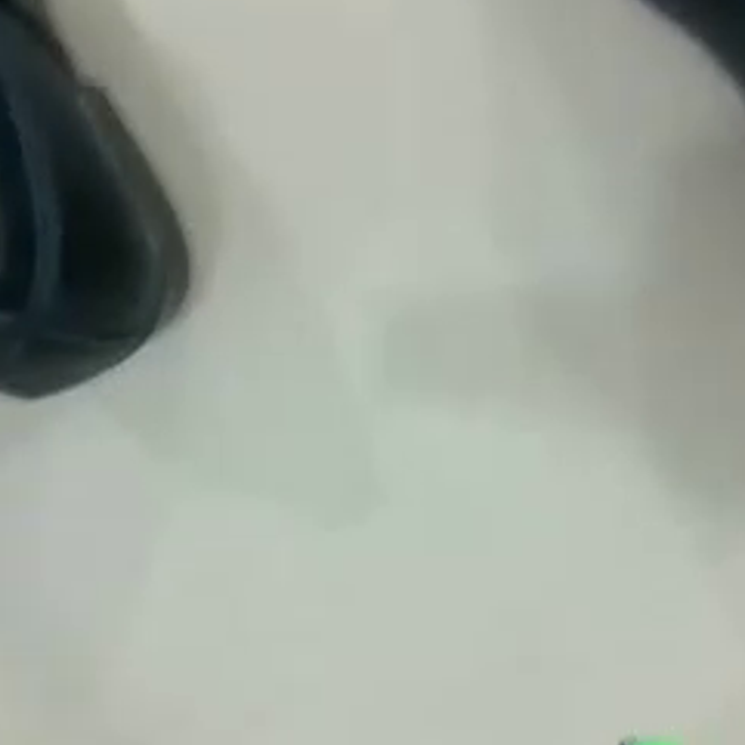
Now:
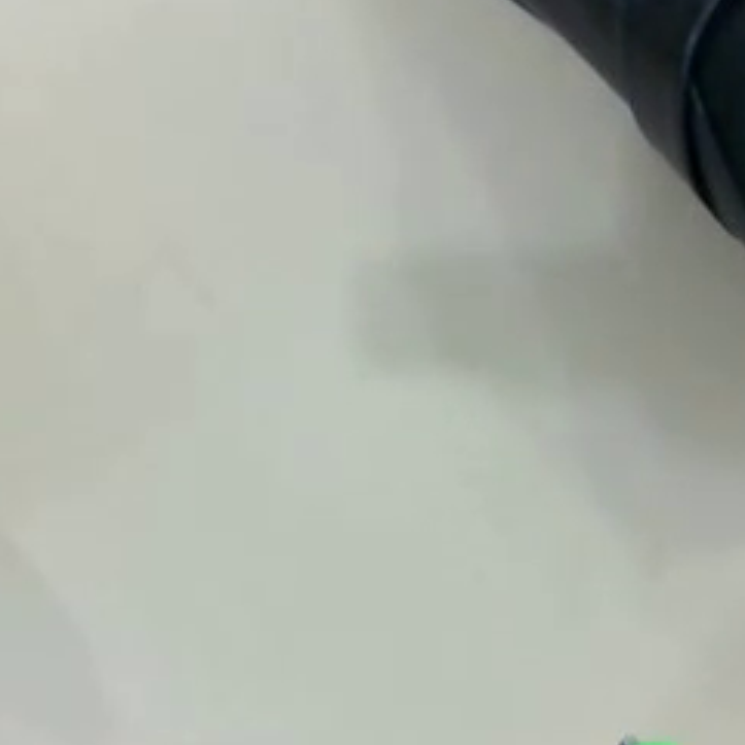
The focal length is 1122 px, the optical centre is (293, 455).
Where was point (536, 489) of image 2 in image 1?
[607, 465]
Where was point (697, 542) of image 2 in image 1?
out of view
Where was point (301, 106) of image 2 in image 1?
[407, 69]
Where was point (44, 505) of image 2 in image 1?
[107, 448]
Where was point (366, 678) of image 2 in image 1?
[420, 645]
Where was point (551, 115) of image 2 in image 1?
[651, 99]
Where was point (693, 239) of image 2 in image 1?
out of view
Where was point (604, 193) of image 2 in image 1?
[697, 179]
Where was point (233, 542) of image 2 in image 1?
[299, 498]
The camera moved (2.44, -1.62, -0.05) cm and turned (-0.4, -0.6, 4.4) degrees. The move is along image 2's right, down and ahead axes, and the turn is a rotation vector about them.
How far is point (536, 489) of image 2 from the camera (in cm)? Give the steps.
Match in image 1: (607, 465)
Lens distortion: too large to triangulate
Depth by eye ≈ 31.4 cm
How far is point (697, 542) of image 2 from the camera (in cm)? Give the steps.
Match in image 1: out of view, so can't triangulate
Depth by eye ≈ 30.6 cm
